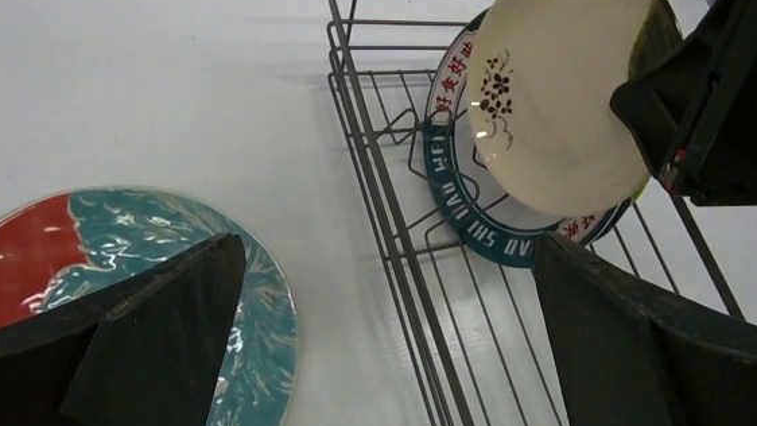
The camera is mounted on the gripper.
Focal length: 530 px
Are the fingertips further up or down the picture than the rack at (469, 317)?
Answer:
In the picture, the fingertips appear further up.
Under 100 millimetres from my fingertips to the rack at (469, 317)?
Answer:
no
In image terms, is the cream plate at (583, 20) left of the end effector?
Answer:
no
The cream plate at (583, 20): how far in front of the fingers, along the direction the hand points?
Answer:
It's 0.191 metres.
